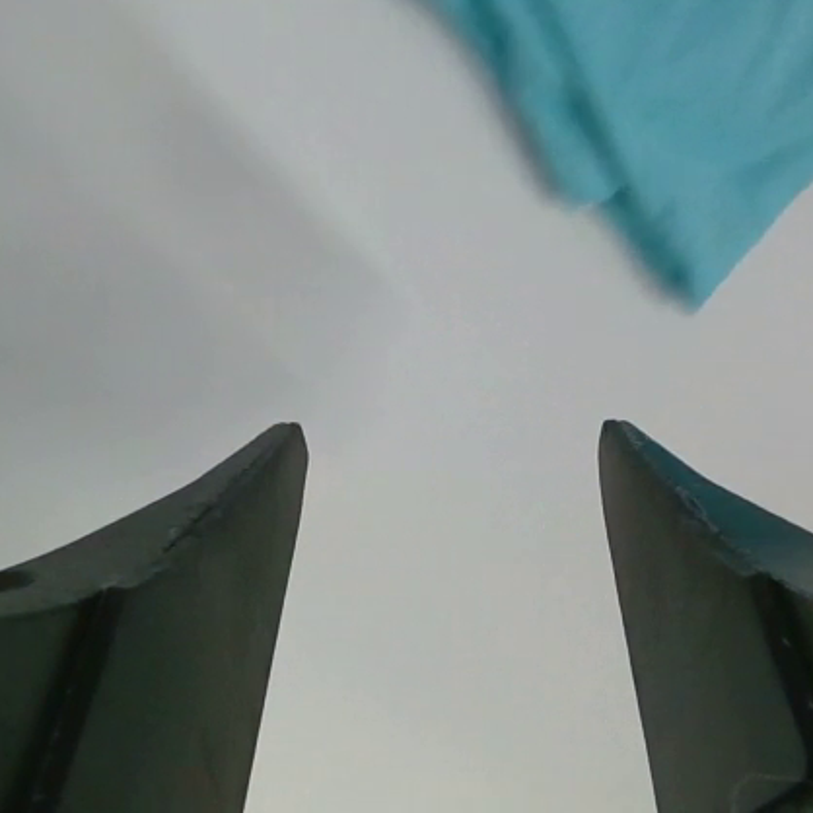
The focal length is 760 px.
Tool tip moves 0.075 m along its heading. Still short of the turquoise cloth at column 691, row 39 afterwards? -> yes
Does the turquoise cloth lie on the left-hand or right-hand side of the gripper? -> right
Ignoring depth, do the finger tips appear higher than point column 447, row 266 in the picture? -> no
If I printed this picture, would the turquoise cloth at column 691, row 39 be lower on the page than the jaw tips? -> no
